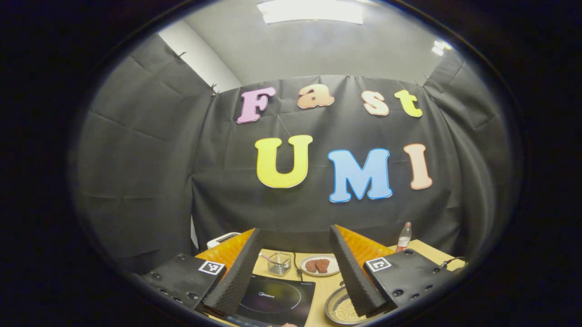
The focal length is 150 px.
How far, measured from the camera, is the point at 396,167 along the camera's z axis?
701mm

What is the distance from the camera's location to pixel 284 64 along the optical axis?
2088 mm

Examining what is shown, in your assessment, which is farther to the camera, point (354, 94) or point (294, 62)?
point (294, 62)

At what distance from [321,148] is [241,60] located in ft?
8.853

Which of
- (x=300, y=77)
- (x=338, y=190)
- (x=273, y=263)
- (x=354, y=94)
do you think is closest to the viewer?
(x=273, y=263)

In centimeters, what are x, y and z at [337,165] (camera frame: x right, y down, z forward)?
(25.4, 0.0, 77.9)

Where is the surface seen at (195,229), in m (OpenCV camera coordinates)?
(-0.715, 0.541, 0.809)

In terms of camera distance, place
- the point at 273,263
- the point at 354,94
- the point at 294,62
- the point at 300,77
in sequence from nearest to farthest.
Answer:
the point at 273,263
the point at 354,94
the point at 300,77
the point at 294,62

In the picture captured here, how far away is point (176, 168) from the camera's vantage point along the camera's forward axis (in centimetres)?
76.4

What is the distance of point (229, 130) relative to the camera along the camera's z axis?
995mm

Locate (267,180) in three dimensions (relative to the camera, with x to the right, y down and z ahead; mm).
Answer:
(-136, 97, 819)

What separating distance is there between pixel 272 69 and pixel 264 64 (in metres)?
0.210

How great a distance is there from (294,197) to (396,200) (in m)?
0.599

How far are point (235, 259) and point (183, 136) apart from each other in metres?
1.135

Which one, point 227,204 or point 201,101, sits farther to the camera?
point 201,101

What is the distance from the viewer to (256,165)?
0.860m

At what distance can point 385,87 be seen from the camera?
2.776 ft

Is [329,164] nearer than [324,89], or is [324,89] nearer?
[329,164]

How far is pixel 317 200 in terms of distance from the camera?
29.80 inches

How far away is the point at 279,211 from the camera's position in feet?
2.549

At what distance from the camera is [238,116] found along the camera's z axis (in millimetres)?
1024

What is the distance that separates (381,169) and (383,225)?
0.375 m

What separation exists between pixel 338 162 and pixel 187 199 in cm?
102.3
